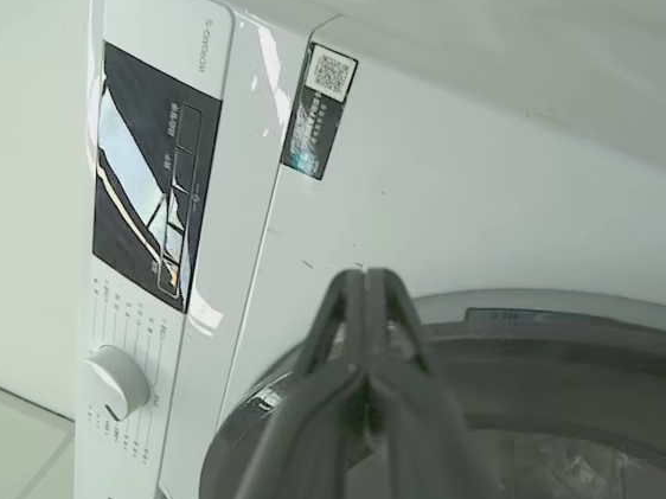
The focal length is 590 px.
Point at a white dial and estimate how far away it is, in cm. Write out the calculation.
Pixel: (117, 382)
Endpoints: (92, 355), (134, 410)
Span in pixels = √((134 − 92)² + (410 − 355)²) = 69 px
Real span ≈ 5.3 cm
Distance = focal length × real span / span in pixels = 590 × 5.3 / 69 = 45.3 cm
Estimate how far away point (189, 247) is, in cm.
37.0
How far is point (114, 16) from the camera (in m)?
0.318
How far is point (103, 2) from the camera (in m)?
0.318
